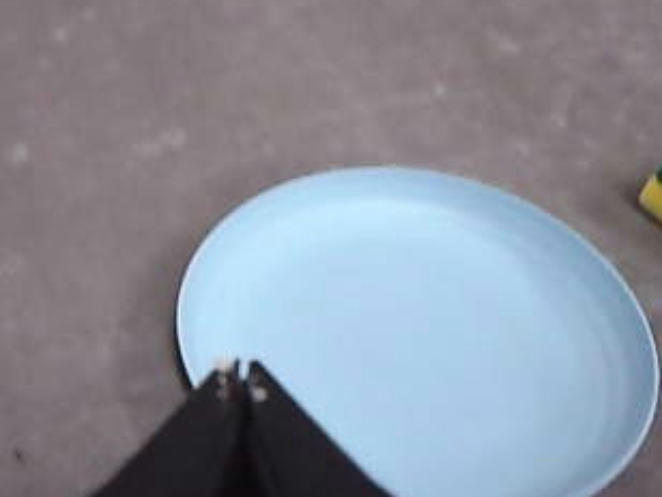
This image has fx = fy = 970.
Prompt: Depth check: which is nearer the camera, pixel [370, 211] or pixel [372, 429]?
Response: pixel [372, 429]

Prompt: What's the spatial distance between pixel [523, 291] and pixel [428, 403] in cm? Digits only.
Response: 8.4

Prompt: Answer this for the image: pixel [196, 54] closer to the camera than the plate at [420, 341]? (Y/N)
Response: N.

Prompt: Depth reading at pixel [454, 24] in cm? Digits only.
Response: 66.4

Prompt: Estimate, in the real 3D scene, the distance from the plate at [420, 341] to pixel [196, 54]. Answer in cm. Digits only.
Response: 26.4

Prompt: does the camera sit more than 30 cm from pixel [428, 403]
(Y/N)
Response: Y.

